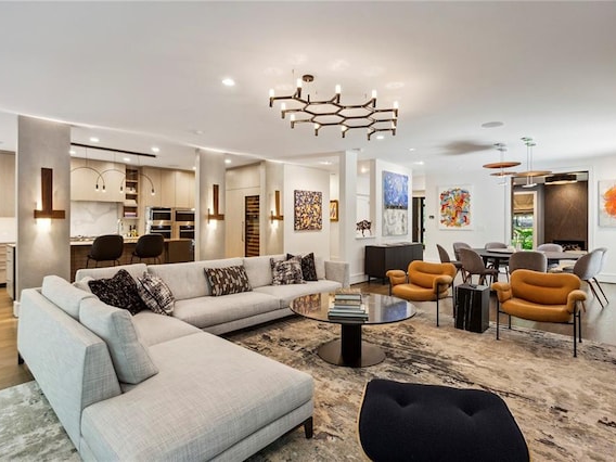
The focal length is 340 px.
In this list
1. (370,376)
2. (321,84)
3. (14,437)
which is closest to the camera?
(14,437)

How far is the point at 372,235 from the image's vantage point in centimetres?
749

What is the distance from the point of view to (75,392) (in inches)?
68.0

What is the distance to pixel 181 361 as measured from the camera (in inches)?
84.2

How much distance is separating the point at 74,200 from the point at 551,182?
12110 millimetres

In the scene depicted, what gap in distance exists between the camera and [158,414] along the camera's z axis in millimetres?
1557

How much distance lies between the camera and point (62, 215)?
16.0 ft

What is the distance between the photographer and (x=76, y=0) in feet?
7.20

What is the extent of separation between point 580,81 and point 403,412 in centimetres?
369

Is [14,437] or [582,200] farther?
[582,200]

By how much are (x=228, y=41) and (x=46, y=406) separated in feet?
9.79

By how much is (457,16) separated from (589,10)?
2.76 feet

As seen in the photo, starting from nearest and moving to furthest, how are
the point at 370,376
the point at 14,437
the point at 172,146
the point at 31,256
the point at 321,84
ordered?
the point at 14,437 → the point at 370,376 → the point at 321,84 → the point at 31,256 → the point at 172,146

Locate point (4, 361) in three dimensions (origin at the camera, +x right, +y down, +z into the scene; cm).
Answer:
(-281, 121, 323)

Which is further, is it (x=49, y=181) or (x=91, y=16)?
(x=49, y=181)

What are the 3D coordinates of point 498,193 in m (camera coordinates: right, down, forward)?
(4.92, -0.97, 8.57)

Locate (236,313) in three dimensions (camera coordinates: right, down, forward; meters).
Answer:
(-0.75, 0.89, 3.63)

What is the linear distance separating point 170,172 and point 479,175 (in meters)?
8.23

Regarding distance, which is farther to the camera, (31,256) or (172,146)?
(172,146)

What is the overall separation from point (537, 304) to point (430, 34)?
3.02 m

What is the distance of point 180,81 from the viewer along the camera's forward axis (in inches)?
135

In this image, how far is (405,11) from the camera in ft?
7.31

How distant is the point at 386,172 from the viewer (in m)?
7.94
